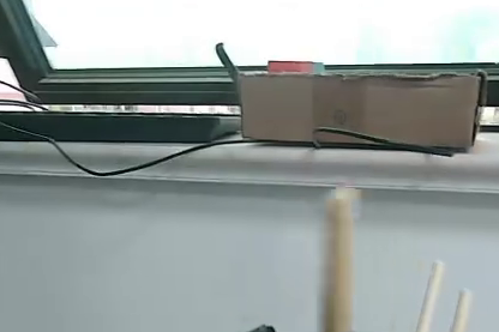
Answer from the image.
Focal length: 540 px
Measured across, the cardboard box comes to 5.2 cm.
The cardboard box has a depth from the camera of 40.0 cm.
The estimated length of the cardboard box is 17.8 cm.
